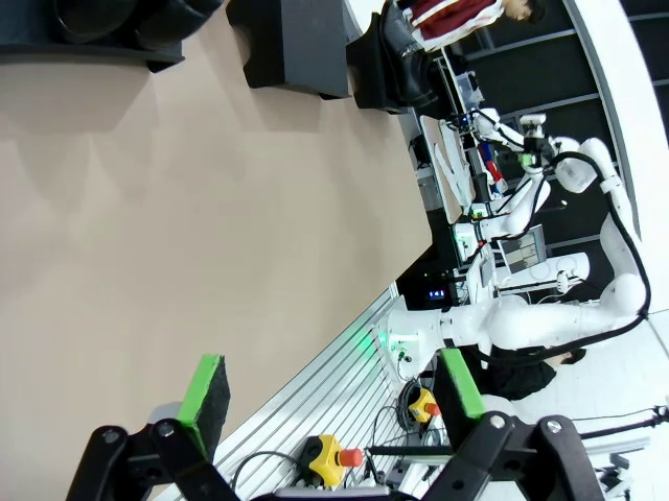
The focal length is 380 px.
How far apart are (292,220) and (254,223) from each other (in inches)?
3.31

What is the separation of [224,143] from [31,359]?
0.335 m

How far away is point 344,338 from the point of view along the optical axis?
0.873m

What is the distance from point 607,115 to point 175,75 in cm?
465.8

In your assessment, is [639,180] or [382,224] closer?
[382,224]

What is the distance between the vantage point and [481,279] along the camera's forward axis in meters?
2.354

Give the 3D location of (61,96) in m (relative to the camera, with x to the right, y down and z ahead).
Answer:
(-0.251, -0.147, 0.262)

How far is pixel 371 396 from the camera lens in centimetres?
93.0

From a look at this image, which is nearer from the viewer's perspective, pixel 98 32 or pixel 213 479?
pixel 213 479

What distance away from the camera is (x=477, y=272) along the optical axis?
7.333ft

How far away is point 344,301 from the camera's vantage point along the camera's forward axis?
2.079ft

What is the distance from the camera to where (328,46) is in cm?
58.3

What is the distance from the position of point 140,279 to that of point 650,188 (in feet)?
15.682

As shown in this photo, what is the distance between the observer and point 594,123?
348.4 cm

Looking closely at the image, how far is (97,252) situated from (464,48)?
16.310 ft

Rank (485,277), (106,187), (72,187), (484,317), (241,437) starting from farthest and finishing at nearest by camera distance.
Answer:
(485,277)
(484,317)
(241,437)
(106,187)
(72,187)

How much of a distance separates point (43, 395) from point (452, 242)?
6.435ft

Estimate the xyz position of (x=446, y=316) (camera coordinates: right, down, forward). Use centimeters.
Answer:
(30.3, 16.3, 97.8)

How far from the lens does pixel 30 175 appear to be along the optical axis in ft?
0.773

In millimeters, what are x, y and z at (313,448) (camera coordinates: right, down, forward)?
(-40, 367, 661)

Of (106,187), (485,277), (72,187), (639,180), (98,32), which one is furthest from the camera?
(639,180)

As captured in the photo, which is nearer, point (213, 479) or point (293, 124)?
point (213, 479)

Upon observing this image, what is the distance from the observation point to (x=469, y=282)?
2.107 m
